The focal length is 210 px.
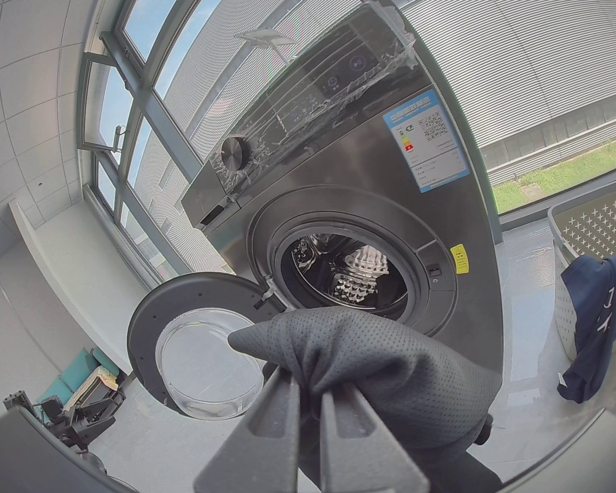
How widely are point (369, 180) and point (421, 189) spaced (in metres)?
0.071

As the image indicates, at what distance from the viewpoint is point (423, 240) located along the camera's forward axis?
0.295 meters

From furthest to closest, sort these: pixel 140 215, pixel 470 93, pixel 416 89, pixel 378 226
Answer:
pixel 140 215
pixel 470 93
pixel 378 226
pixel 416 89

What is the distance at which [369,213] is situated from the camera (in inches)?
12.33

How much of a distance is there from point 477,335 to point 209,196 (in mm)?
632

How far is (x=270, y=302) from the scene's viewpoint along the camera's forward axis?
0.535 meters

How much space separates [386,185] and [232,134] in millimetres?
263

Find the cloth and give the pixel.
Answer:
[369,365]

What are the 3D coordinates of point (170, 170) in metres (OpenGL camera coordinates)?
(-1.224, 0.673, -1.619)

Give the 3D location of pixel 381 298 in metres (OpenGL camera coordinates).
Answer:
(0.191, -0.134, -0.525)

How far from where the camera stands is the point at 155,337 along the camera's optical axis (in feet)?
1.399

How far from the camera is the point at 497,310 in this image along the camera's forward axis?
0.291m

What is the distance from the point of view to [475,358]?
376 mm

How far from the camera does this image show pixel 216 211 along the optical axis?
453mm

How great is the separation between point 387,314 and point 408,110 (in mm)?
430

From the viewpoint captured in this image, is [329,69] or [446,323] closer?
[329,69]

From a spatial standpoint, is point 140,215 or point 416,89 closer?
point 416,89

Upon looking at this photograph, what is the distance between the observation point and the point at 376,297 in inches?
21.97
